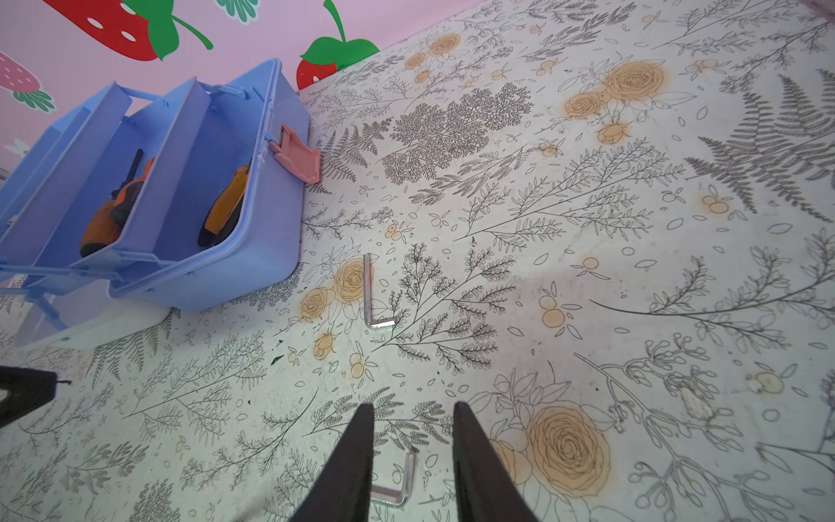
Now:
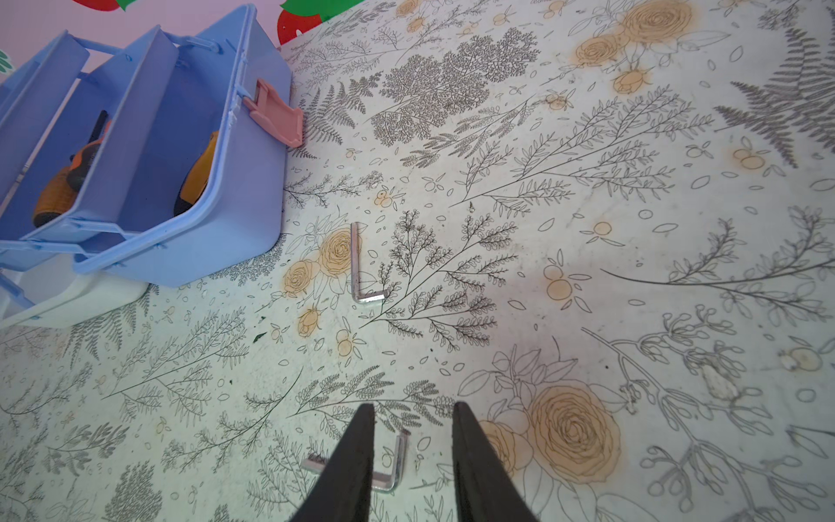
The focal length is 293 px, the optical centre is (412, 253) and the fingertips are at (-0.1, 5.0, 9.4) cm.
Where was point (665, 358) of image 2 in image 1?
[648, 381]
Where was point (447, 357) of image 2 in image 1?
[453, 379]
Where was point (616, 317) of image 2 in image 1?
[604, 343]
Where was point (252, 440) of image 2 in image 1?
[268, 458]
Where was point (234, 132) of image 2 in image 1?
[262, 173]
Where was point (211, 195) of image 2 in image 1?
[242, 228]
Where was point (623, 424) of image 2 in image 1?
[612, 441]
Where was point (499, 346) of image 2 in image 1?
[499, 369]
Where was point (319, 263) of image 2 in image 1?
[334, 291]
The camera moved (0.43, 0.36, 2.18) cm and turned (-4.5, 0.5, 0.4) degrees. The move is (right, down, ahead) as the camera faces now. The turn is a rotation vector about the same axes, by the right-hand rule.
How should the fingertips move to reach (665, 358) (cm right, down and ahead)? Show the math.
In image 1: (648, 381)
Lens distortion: small
With the camera's turn undone = (648, 381) rotated by (4.5, -0.5, -0.4) degrees = (638, 352)
Disparity in x = 638 - 665 = -27 px
Pixels from centre = 638 - 412 = 226 px
Depth = (focal length × move right - pixels from centre × move ahead) / disparity = (293 × 0.43 - 226 × 2.18) / (-27) = (125.99 - 492.68) / (-27) = -366.69 / (-27) = 13.6 cm
Right of the camera ≈ 11.8 cm
Down from the camera ≈ 4.6 cm
From the fingertips = (right, down, depth) - fingertips = (11.8, 4.6, 13.6) - (-0.1, 5.0, 9.4) = (11.9, -0.4, 4.2) cm
Is that point where the fingertips would close? no
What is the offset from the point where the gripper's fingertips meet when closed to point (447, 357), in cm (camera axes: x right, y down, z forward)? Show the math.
In image 1: (453, 379)
Lens distortion: small
With the camera's turn undone = (453, 379) rotated by (4.5, -0.5, -0.4) degrees = (450, 352)
Disparity in y = 352 - 357 = -5 px, too small to triangulate
Depth by eye ≈ 17.3 cm
Right of the camera ≈ 2.1 cm
Down from the camera ≈ 5.7 cm
From the fingertips = (right, down, depth) - fingertips = (2.1, 5.7, 17.3) - (-0.1, 5.0, 9.4) = (2.2, 0.7, 7.9) cm
Is that point where the fingertips would close? no
